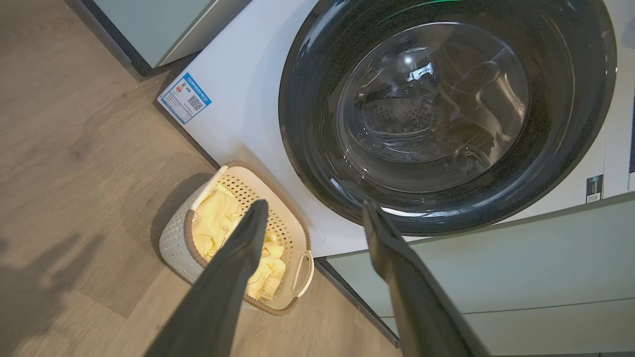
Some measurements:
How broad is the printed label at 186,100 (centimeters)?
That'd be about 7.0 centimeters.
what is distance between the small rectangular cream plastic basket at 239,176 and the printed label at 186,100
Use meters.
Somewhere around 0.193 meters.
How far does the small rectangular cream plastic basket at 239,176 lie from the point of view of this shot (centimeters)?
Looks like 52.8 centimeters.
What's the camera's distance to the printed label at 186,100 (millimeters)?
I'd say 505 millimeters.
